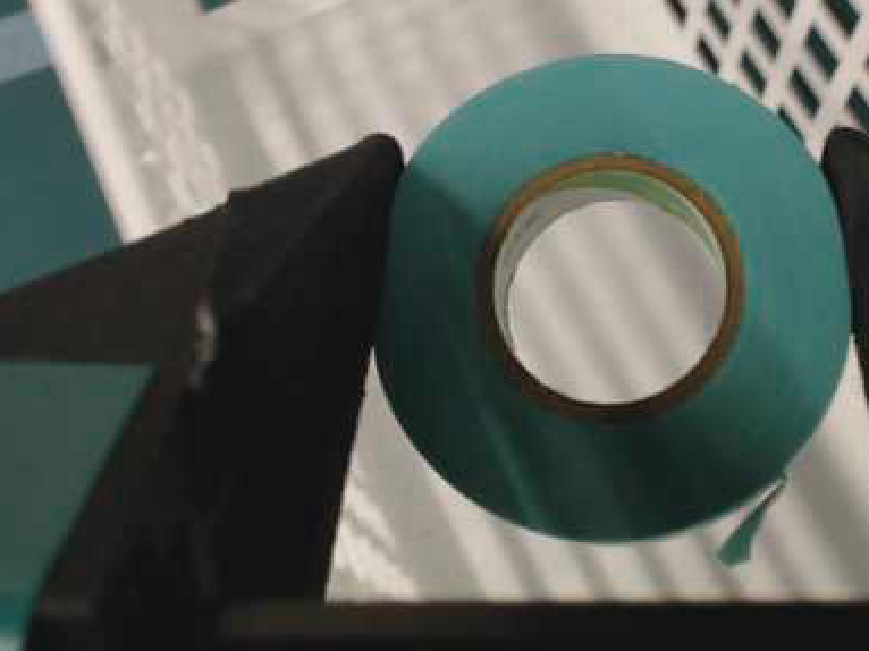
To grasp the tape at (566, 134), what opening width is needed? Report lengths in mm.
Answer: 44 mm.
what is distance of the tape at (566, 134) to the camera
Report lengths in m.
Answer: 0.148 m.
